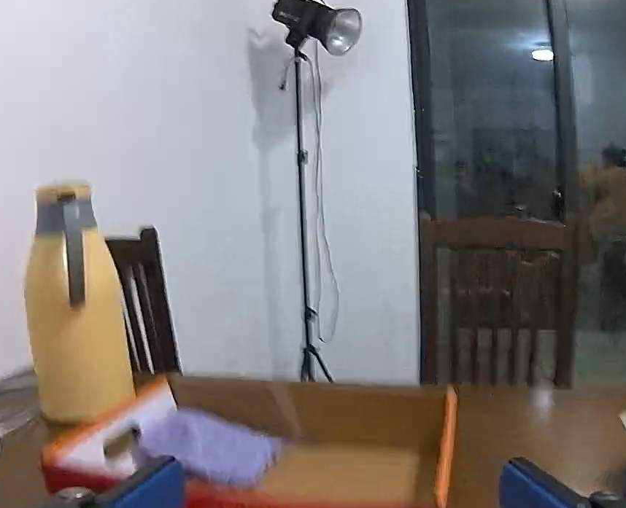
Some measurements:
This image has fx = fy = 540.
The distance of the folded purple cloth at (211, 452) from point (530, 257) is about 1.01 m.
The camera sees the folded purple cloth at (211, 452) at a depth of 0.50 m.
From the lens, the yellow thermos at (73, 307) is about 0.62 m away.
Point (525, 151) and point (532, 239) sit about 0.87 m from each other.
In camera coordinates, point (115, 314) has a depth of 0.68 m.
Between point (617, 474) and point (532, 239), the nearer to the camera turns out to be point (617, 474).
The distance between the camera and point (530, 257) comes out to 1.26 m.
